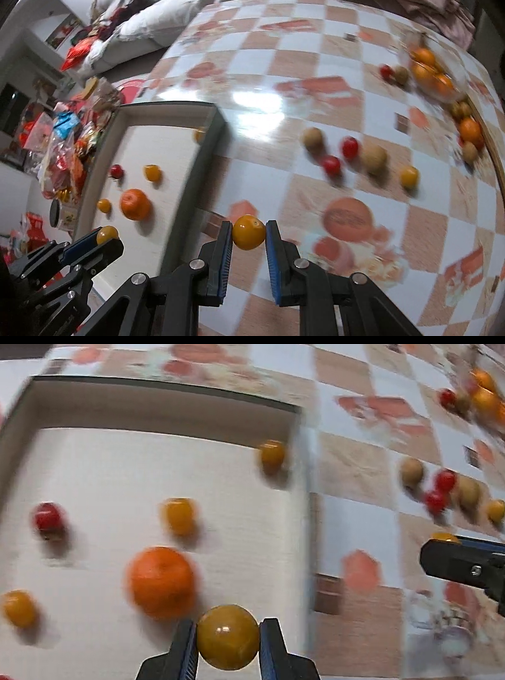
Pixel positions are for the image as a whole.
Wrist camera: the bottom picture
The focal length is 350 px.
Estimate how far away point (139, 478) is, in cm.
22.7
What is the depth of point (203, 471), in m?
0.236
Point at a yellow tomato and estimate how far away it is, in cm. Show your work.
Location: (227, 637)
Endpoints: (227, 604), (227, 670)
Apparent size = 670 - 604 = 66 px
Actual size ≈ 2.2 cm
Depth = focal length × actual size / apparent size = 350 × 2.2 / 66 = 11.7 cm
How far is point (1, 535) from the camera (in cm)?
19.5
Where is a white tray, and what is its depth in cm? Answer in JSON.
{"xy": [90, 470], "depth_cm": 22.4}
